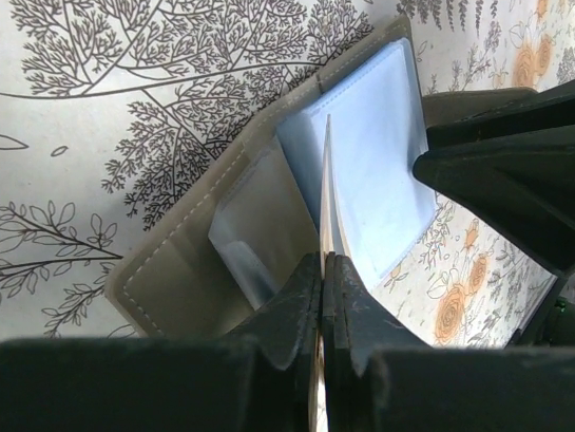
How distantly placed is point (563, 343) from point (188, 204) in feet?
1.441

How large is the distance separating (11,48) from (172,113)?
0.040m

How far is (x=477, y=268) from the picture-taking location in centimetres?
31.2

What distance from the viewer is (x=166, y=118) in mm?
130

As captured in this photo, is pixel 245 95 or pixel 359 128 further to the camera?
pixel 359 128

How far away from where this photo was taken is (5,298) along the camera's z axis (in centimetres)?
11.2

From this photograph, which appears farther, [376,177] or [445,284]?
[445,284]

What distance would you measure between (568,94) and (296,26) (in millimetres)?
113

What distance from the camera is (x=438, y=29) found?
21.5cm

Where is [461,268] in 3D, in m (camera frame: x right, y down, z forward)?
(0.116, 0.035, 0.292)

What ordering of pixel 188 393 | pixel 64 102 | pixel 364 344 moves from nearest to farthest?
1. pixel 188 393
2. pixel 364 344
3. pixel 64 102

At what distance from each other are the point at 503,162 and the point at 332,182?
7.0 centimetres

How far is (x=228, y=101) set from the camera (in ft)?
0.467

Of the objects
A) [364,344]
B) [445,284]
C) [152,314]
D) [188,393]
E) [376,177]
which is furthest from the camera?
[445,284]

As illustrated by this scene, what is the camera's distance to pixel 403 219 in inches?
8.01

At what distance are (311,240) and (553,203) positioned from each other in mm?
97

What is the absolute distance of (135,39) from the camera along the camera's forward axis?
119 millimetres

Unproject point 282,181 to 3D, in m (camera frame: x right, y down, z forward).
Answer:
(-0.001, -0.012, 0.159)

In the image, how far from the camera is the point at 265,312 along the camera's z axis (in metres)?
0.094

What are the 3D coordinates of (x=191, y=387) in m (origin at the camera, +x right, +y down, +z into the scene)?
(-0.006, 0.012, 0.032)

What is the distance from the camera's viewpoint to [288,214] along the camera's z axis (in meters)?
0.162

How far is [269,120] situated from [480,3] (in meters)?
0.165

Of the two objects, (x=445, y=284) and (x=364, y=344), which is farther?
(x=445, y=284)
